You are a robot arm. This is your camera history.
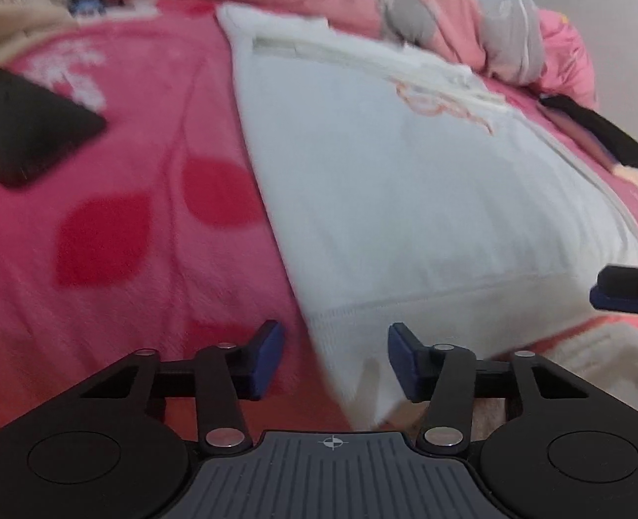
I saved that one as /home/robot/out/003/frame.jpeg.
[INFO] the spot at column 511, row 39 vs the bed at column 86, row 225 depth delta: 51 centimetres.
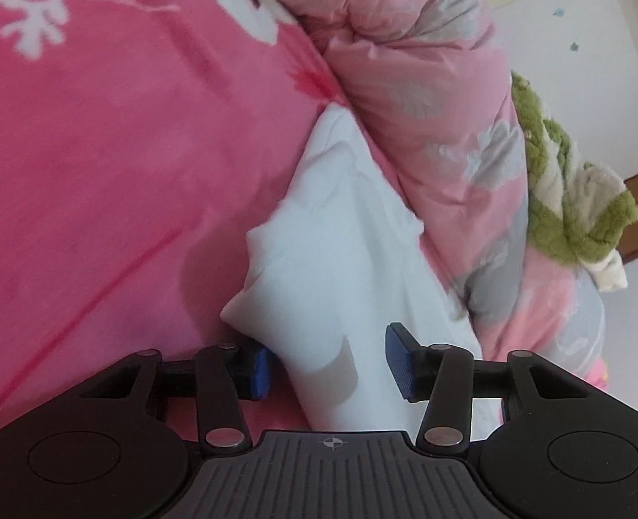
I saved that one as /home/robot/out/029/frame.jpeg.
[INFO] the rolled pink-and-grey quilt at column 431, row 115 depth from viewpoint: 38 centimetres.
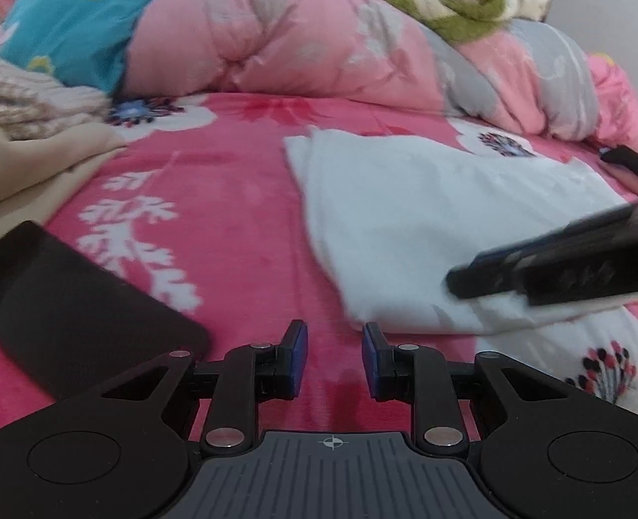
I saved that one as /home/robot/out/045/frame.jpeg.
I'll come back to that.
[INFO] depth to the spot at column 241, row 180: 31 centimetres.
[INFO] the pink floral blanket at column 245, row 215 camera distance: 26 centimetres.
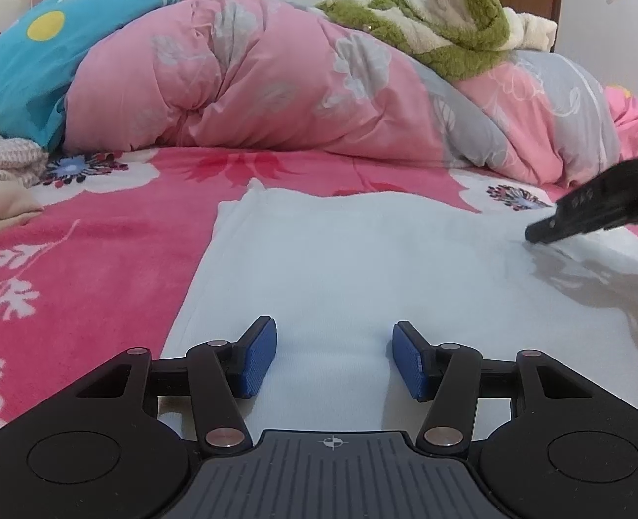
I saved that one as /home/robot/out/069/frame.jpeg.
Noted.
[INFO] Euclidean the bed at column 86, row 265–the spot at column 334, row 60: 40 centimetres.
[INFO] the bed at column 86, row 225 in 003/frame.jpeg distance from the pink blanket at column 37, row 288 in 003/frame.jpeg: 4 centimetres.
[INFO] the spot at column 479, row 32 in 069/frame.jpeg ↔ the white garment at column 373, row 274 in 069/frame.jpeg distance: 45 centimetres.
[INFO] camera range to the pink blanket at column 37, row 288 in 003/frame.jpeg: 12 centimetres.
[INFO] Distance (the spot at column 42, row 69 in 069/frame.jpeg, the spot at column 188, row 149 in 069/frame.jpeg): 23 centimetres.
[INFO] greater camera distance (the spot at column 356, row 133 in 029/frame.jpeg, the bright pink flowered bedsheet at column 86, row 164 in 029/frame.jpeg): The spot at column 356, row 133 in 029/frame.jpeg.
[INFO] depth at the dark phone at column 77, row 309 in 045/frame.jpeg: 16 centimetres.
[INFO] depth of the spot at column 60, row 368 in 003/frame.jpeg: 13 centimetres.
